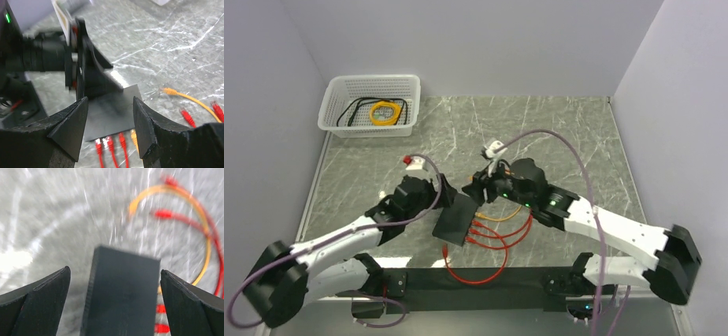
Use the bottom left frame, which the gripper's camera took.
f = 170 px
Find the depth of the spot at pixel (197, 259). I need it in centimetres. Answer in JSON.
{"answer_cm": 32.0}
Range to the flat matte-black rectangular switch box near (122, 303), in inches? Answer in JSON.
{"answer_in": 8.8}
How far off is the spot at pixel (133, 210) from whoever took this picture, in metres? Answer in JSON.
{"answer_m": 0.282}
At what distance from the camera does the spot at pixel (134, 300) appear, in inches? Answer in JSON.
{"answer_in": 9.1}
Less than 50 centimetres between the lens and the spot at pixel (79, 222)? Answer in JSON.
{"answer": true}
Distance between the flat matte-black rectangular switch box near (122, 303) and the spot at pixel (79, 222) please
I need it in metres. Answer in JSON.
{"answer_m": 0.127}
